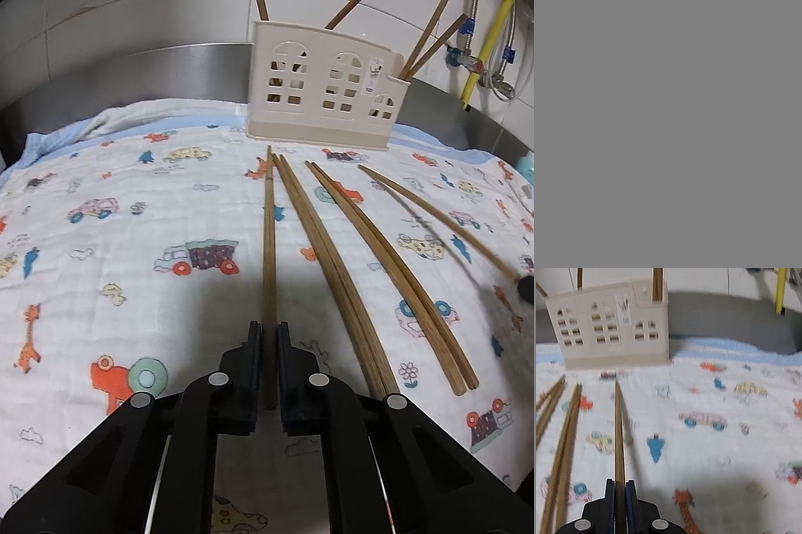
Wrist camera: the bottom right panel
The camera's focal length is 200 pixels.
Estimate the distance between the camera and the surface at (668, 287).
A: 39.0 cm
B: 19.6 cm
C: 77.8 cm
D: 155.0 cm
A
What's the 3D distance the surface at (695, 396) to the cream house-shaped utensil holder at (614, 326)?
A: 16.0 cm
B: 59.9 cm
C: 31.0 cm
A
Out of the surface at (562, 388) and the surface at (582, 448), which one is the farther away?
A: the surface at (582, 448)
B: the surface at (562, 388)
B
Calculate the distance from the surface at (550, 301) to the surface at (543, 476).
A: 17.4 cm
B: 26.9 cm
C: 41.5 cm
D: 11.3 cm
B
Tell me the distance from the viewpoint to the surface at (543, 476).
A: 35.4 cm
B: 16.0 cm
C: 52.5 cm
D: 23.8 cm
B
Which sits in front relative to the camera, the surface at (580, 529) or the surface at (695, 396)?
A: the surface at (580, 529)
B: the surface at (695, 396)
A
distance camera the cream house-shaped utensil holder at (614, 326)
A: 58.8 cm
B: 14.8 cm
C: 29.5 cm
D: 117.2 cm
C
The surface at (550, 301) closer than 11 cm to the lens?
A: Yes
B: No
B
